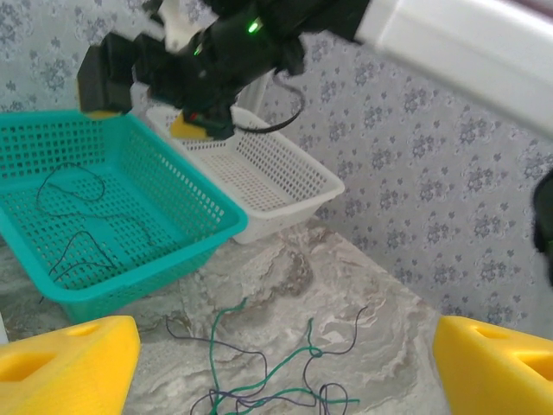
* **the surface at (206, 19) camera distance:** 64 centimeters
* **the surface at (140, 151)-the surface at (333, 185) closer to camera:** the surface at (140, 151)
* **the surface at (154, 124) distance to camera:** 61 centimeters
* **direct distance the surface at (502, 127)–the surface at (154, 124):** 60 centimeters
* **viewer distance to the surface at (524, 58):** 20 centimeters
